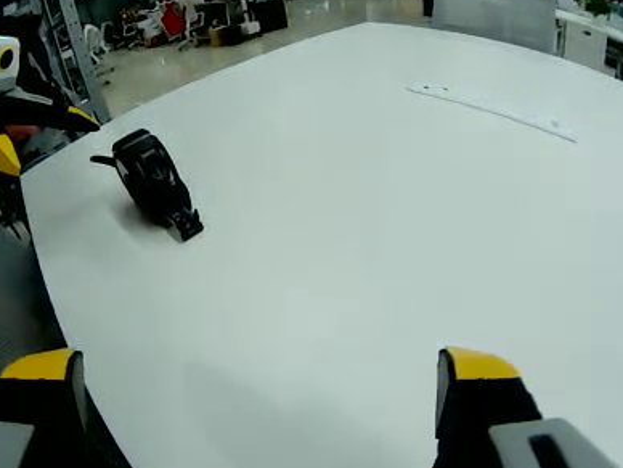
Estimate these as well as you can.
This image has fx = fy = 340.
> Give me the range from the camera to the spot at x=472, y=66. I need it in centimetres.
61.3 cm
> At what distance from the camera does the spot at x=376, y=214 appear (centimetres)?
30.8 cm
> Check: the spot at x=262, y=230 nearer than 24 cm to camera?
No
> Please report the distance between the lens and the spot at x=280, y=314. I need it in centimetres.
23.9 cm
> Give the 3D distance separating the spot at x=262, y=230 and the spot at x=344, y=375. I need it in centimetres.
15.3 cm
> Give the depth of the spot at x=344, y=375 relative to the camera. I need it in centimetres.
20.1 cm
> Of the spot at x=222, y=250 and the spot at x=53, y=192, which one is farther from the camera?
The spot at x=53, y=192
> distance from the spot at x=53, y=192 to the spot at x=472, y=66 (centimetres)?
82.4 cm
